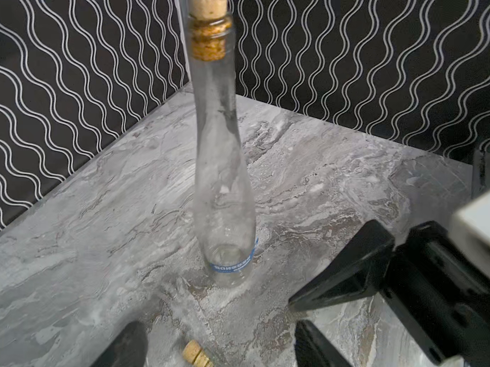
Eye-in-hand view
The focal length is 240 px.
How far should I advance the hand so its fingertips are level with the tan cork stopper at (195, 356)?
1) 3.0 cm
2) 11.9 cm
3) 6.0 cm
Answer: 2
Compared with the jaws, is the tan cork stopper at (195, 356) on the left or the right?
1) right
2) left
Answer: 2
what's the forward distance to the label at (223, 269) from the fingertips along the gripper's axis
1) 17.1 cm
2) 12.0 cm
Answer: 1
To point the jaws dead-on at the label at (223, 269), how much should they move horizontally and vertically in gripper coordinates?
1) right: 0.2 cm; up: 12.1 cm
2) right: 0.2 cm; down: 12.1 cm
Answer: 2
